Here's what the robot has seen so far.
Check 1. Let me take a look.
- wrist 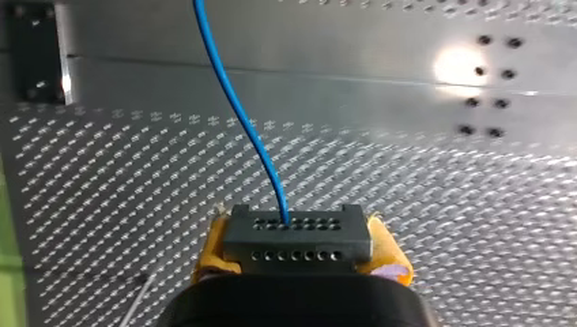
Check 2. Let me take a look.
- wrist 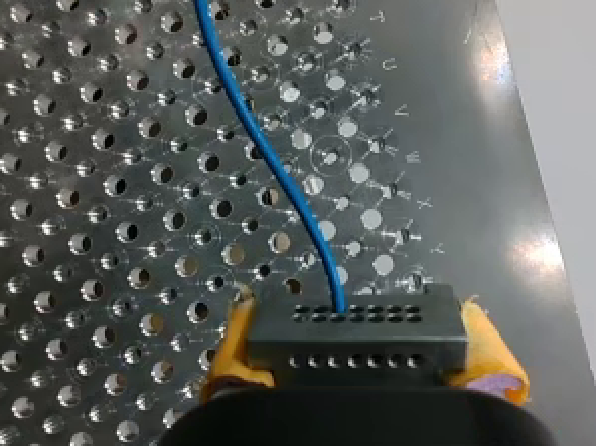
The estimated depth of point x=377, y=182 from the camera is 25.1 centimetres.
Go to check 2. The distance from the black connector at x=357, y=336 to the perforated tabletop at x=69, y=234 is 18.8 centimetres.
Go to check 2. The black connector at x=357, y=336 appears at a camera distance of 10.7 centimetres.
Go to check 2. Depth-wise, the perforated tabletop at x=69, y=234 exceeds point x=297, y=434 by 18.6 centimetres.
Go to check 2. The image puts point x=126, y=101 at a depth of 26.2 centimetres.
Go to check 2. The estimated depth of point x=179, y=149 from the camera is 26.3 centimetres.
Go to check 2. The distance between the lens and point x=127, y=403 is 25.6 centimetres.
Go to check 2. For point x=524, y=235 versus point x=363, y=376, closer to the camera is point x=363, y=376.
